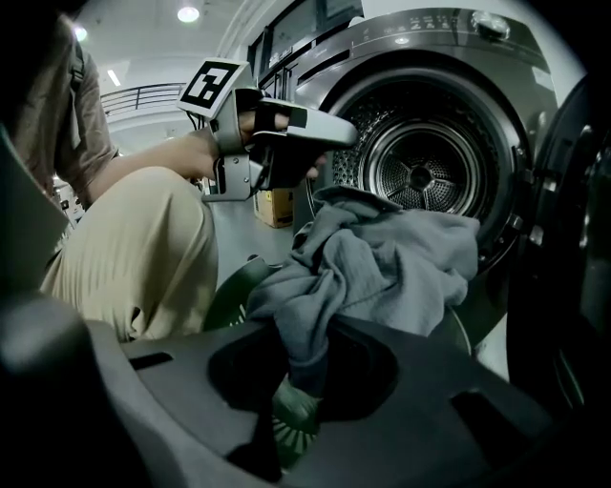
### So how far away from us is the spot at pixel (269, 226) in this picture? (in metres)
approx. 1.370 m

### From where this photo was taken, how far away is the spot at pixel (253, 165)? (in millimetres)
approx. 135 mm

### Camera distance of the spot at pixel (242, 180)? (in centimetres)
approx. 13.9 cm

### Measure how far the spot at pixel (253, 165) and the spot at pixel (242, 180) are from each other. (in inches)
approx. 0.8 in

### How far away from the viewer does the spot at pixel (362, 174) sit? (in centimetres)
approx. 67.3 cm

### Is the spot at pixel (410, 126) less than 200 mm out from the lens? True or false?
false

